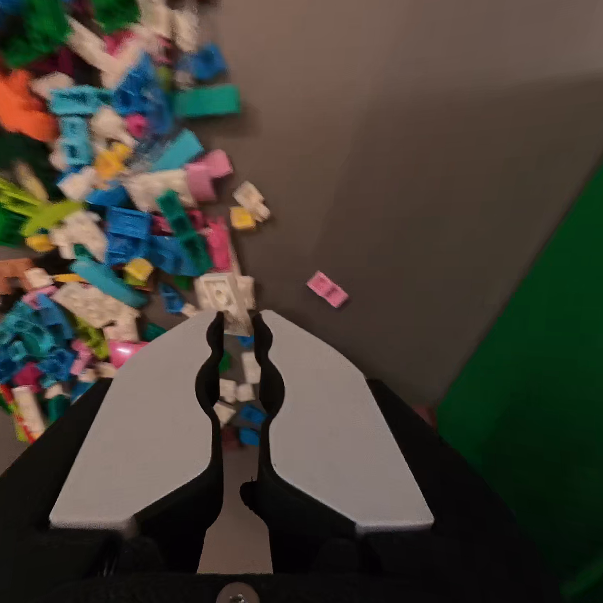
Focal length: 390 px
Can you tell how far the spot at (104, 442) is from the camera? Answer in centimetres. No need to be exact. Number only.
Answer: 7
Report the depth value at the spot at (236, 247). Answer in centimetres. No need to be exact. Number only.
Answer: 17
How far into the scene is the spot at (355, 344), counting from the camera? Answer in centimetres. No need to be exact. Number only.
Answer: 19
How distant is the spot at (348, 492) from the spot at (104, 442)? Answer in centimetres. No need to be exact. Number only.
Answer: 5
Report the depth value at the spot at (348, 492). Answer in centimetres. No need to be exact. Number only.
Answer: 7
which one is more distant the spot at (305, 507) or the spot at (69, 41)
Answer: spot at (69, 41)
